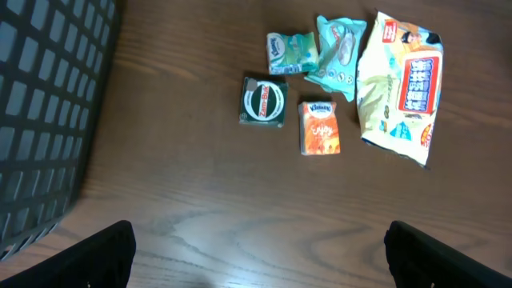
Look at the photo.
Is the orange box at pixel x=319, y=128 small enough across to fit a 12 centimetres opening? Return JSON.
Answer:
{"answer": true}
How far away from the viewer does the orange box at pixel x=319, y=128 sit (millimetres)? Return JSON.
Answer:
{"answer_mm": 359}
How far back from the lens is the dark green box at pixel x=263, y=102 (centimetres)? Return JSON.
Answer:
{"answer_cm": 36.4}
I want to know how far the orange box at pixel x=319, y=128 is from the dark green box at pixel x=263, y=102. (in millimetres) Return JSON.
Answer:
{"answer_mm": 86}
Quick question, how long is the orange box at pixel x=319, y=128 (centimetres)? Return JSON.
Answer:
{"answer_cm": 7.5}
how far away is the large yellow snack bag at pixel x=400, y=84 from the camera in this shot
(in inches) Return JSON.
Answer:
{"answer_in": 15.0}
